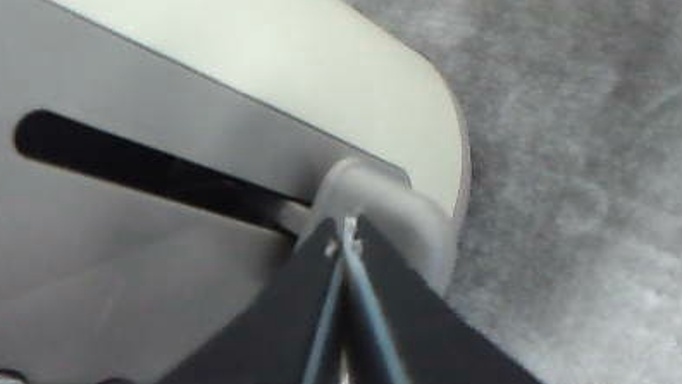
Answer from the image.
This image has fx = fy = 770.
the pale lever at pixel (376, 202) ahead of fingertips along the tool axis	1.6 cm
